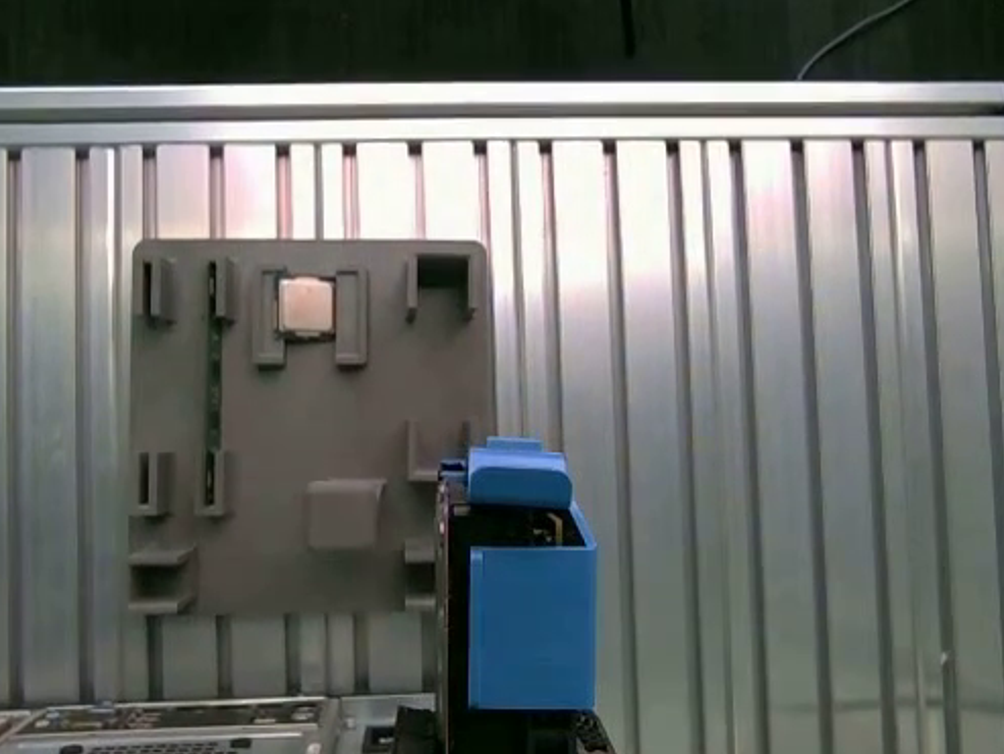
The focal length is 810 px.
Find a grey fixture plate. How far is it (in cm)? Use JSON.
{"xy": [314, 512], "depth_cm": 33.0}
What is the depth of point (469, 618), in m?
0.126
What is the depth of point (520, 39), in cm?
133.8
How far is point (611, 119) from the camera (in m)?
0.495
